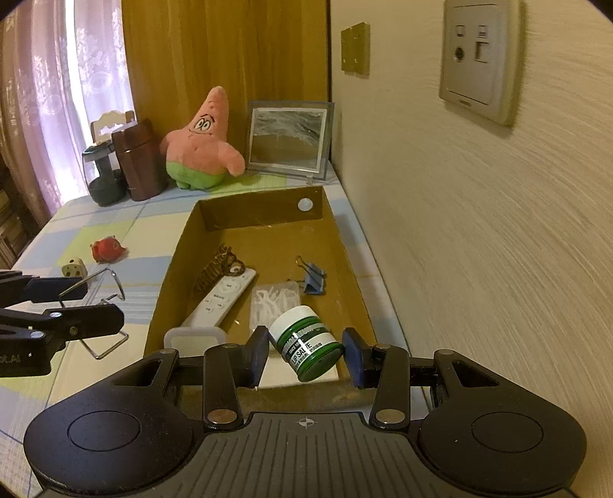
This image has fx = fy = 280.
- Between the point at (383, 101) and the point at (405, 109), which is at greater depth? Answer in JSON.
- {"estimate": "point at (383, 101)"}
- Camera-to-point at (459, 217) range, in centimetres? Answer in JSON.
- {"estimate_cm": 19.1}
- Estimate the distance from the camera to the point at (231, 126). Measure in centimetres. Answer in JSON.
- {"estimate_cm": 64.1}
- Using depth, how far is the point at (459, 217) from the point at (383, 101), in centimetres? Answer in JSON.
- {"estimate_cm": 20.3}
